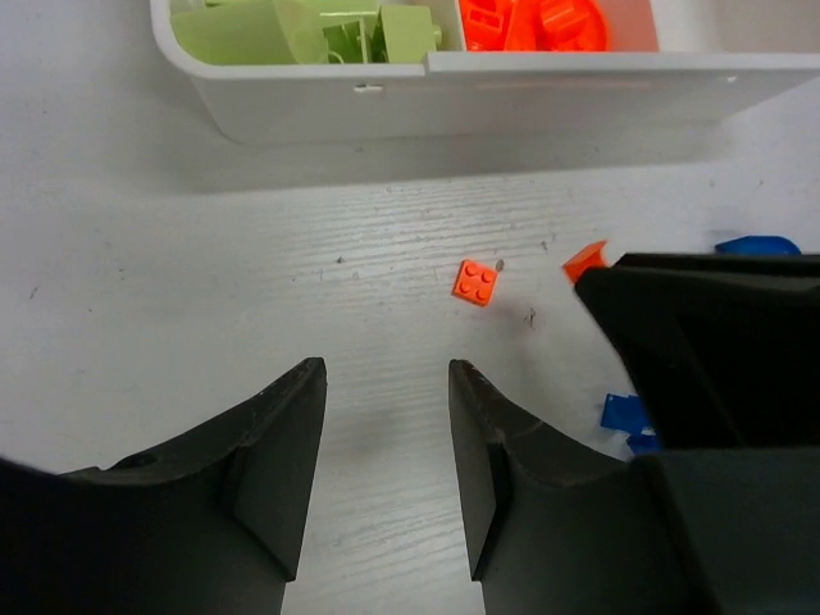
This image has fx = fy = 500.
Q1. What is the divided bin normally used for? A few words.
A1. Sorting and storing small items

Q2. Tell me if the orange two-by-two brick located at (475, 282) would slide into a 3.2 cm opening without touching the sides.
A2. Yes.

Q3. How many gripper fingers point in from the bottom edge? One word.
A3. Two

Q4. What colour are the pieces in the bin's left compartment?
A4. They are light green.

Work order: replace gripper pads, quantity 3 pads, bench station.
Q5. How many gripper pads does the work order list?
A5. The work order lists 3 pads.

